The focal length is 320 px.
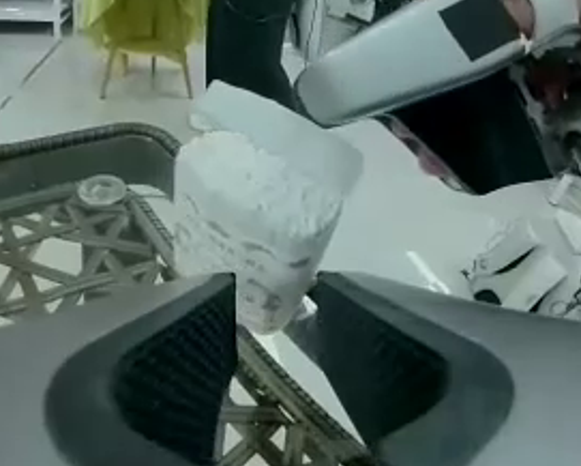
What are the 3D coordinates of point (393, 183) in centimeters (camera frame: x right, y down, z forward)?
(53.7, -23.7, 164.6)

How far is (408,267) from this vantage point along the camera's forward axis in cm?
128.7

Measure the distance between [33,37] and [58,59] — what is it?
2.034 feet

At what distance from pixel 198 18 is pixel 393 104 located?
5.168 feet

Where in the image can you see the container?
(258, 198)

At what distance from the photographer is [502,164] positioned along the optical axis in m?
0.126

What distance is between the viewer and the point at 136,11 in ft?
4.655

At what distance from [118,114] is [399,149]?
163.7 cm

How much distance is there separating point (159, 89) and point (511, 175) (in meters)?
1.956

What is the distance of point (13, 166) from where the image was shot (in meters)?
0.202

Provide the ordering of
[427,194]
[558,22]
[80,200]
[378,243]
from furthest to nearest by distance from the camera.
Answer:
[427,194]
[378,243]
[80,200]
[558,22]

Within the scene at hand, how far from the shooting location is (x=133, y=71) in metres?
1.765

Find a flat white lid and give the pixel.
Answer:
[273,125]

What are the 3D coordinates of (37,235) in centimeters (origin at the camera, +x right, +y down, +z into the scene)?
(-15.8, 1.2, 18.0)

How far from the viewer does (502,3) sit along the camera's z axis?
2.80 inches

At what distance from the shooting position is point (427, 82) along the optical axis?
0.284 feet

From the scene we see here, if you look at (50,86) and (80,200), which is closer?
(80,200)

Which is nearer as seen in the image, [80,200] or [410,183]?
[80,200]

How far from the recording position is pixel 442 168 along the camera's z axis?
0.139 metres
